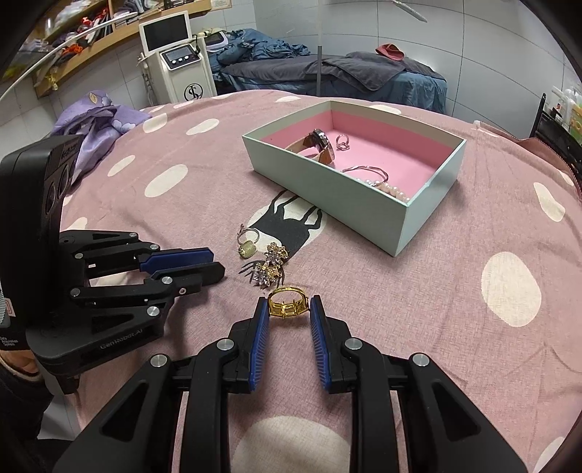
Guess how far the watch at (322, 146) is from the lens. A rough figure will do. ~22 centimeters
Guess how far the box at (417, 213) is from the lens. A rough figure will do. ~13 centimeters
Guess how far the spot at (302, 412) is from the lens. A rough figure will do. ~9 centimeters
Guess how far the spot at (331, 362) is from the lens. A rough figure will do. ~7 centimeters
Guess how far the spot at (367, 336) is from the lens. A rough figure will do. ~12 centimeters
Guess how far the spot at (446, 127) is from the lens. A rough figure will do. ~26 centimeters
